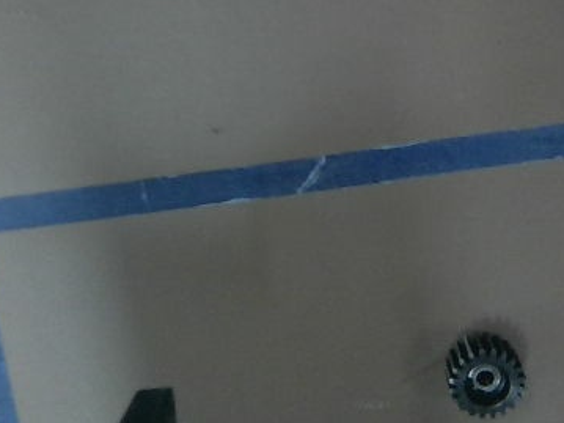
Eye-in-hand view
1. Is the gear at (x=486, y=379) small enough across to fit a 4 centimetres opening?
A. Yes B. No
A
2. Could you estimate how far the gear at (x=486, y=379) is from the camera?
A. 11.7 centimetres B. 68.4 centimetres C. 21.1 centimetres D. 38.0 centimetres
C
